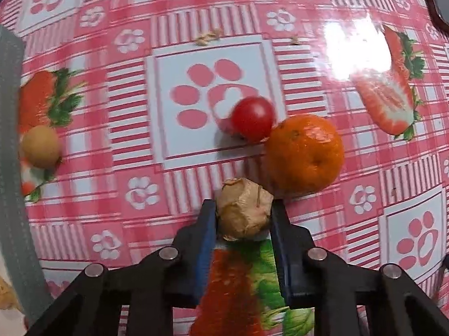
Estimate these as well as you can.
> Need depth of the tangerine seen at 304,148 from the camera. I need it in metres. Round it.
0.11
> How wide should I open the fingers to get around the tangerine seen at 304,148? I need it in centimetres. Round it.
4
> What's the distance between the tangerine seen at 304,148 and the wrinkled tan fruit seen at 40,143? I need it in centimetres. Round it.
14
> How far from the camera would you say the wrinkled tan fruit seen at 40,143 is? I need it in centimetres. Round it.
10
